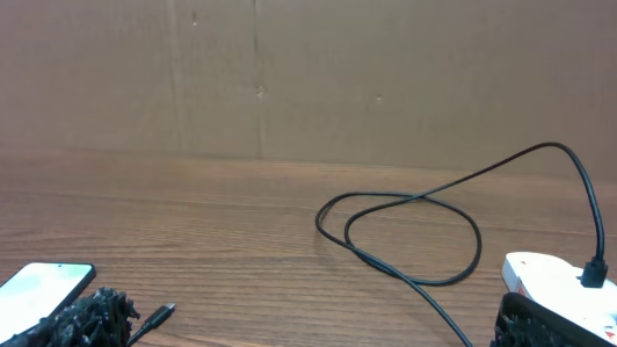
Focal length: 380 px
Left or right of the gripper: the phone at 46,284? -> Left
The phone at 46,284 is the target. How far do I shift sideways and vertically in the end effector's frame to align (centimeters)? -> Left 26.1 centimeters, then down 17.7 centimeters
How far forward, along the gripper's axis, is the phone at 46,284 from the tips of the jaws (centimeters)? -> 20.8 centimeters
